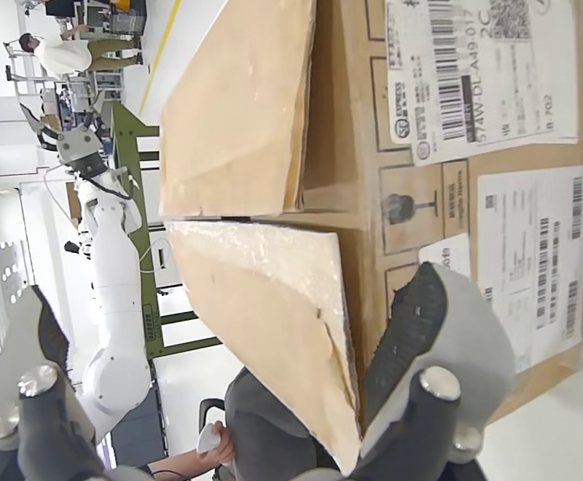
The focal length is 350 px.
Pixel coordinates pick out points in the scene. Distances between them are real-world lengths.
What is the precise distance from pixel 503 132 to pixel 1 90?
7.167 metres

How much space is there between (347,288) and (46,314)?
0.110m

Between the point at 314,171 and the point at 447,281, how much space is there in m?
0.079

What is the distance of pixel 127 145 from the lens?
85.9 centimetres

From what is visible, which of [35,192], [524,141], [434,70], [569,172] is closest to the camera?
[434,70]

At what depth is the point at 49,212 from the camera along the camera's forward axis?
17.793 ft

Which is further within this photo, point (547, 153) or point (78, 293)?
point (78, 293)

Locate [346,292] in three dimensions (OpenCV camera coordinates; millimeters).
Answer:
(21, 22, 147)

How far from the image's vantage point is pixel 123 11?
10.866 feet

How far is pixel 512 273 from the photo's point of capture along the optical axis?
0.177m

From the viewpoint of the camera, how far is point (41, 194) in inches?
213.66

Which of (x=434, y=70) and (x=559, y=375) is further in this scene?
(x=559, y=375)

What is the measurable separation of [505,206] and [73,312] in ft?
22.125

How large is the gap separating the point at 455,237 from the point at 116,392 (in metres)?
0.603

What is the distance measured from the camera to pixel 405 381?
3.17 inches

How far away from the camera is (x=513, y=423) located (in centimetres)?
26.0

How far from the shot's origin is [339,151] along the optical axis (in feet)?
0.449

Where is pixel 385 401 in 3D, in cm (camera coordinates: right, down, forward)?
(2.2, 3.9, 8.4)

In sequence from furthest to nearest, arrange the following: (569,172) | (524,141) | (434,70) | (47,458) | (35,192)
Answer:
(35,192) → (569,172) → (524,141) → (434,70) → (47,458)

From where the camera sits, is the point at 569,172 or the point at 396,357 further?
the point at 569,172

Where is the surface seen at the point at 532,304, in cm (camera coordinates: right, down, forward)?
(12.2, 3.3, 18.9)

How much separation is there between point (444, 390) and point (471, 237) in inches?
4.03

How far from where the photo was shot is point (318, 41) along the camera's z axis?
133 millimetres
